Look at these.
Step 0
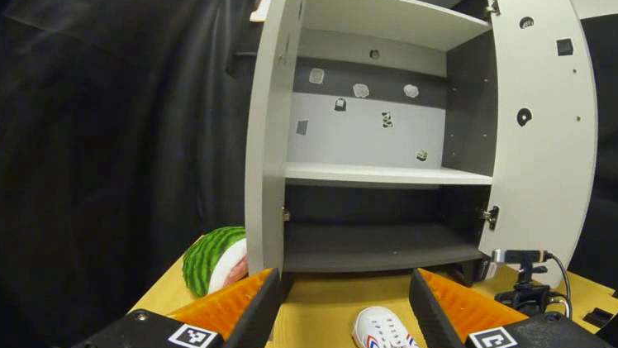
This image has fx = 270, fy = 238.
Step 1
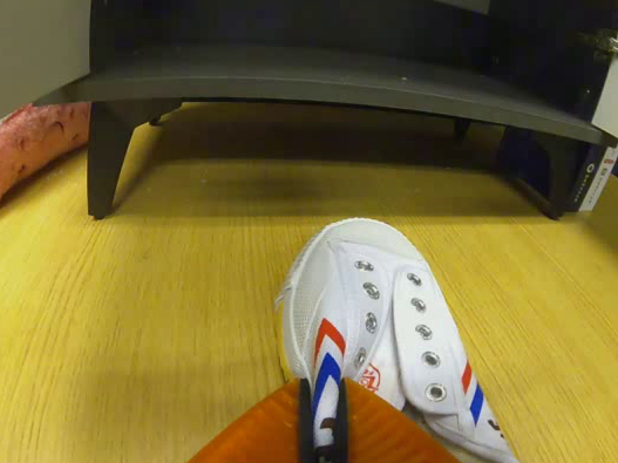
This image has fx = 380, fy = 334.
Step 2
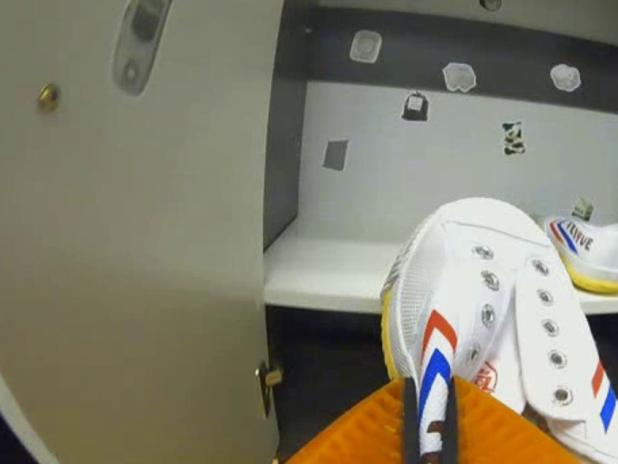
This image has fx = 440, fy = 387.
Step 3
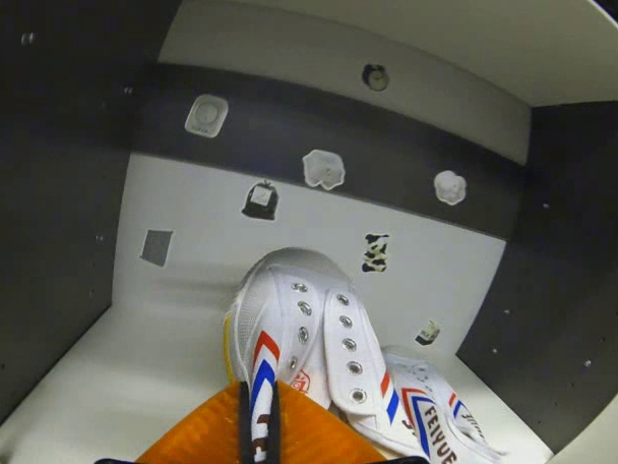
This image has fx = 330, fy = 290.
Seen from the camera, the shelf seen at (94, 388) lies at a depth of 19 centimetres.
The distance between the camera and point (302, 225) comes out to 33 centimetres.
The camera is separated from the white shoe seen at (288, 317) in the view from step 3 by 16 centimetres.
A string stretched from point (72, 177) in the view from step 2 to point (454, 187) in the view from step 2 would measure 51 centimetres.
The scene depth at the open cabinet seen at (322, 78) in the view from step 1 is 23 centimetres.
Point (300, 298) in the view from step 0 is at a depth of 52 centimetres.
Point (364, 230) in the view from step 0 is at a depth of 65 centimetres.
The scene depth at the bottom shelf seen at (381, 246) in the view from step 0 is 55 centimetres.
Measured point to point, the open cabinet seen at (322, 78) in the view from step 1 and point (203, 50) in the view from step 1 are 17 centimetres apart.
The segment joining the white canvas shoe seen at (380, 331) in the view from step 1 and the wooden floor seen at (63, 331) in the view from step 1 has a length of 18 centimetres.
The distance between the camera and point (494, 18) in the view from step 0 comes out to 41 centimetres.
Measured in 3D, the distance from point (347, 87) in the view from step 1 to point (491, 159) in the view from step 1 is 34 centimetres.
